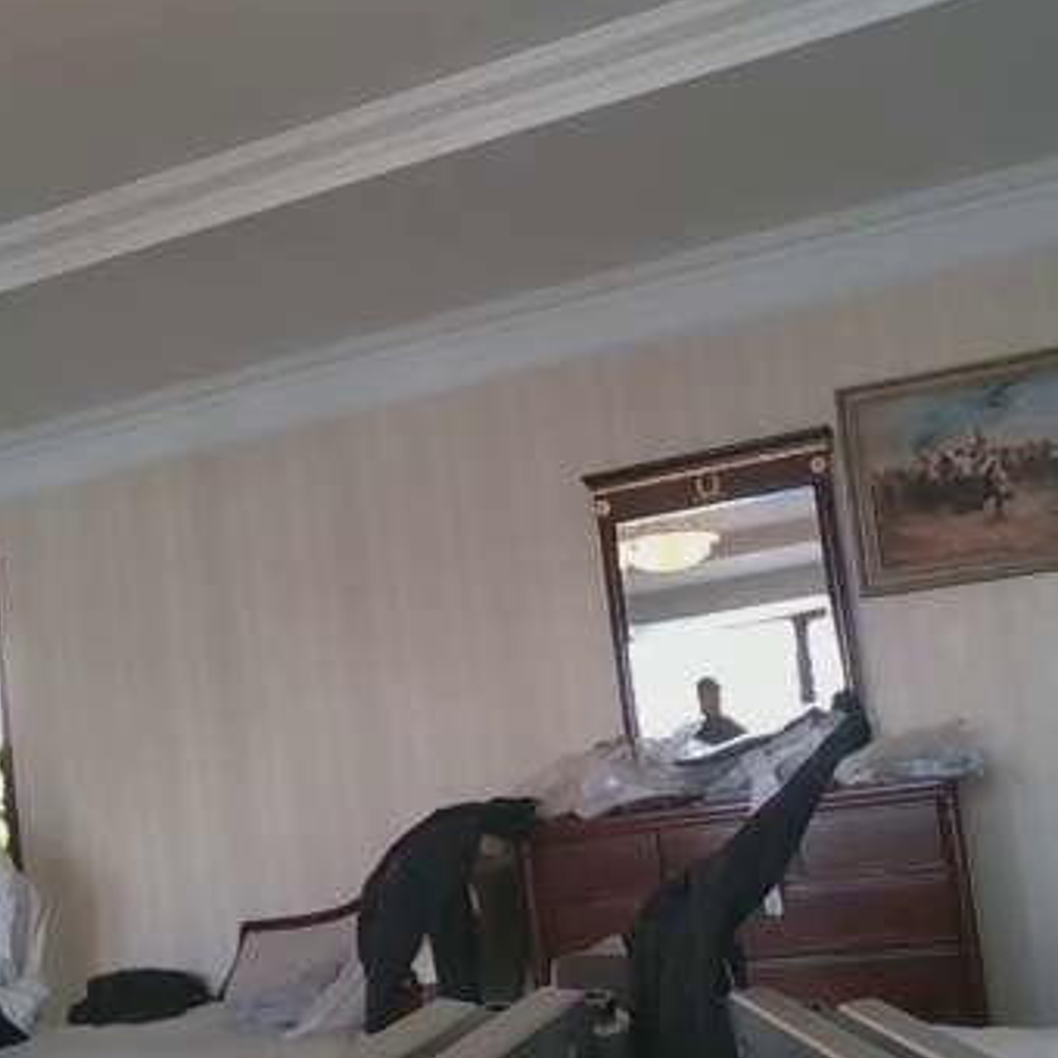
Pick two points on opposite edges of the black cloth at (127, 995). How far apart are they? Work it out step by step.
True size ≈ 41.1 cm
Edges: (83, 999), (208, 990)
Apparent size = √((208 - 83)² + (999 - 990)²) = 125 px
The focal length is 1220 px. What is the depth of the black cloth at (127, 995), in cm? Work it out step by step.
Depth = focal length · true size / apparent size = 1220 · 41.1 / 125 = 401.1 cm
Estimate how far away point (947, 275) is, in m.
3.496
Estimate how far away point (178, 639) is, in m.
4.321
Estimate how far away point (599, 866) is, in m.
3.303
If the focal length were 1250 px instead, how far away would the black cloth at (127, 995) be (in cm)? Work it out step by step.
Depth = focal length · true size / apparent size = 1250 · 41.1 / 125 = 411.0 cm
